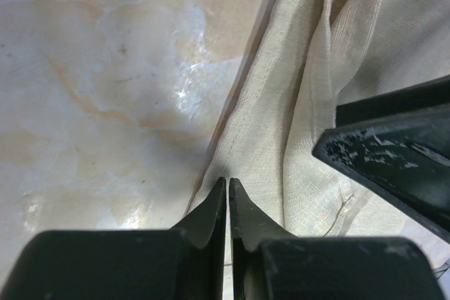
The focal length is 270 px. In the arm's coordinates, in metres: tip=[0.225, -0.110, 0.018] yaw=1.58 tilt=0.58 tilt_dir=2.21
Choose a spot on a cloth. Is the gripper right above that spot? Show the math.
Cloth: pixel (347, 50)
Where the gripper would land: (223, 179)
Gap right in the image ≈ 0.072 m
Gap up in the image ≈ 0.065 m
Image right, in the arm's axes = (cos(yaw), sin(yaw)) = (cos(1.58), sin(1.58)) = (-0.009, 1.000)
Image up, in the arm's axes = (-sin(yaw), cos(yaw)) = (-1.000, -0.009)
Move = gap right × image right + gap up × image up = 0.072 × (-0.009, 1.000) + 0.065 × (-1.000, -0.009) = (-0.066, 0.071) m
Goal = tip + move = (0.225, -0.110) + (-0.066, 0.071) = (0.159, -0.039) m
Length of the move = √((-0.066)² + 0.071²) = 0.097 m
Lined up (within 0.02 m)? 0.097 ≥ 0.02, so no
